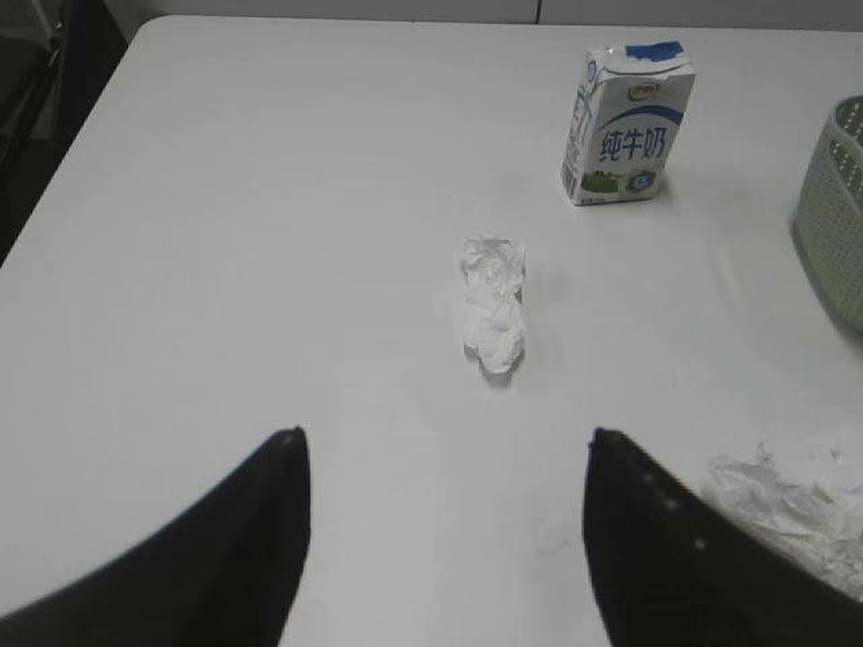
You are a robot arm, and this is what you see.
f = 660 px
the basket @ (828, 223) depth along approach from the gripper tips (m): 0.31
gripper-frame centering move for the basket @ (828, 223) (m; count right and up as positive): (0.24, -0.03)
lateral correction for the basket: right
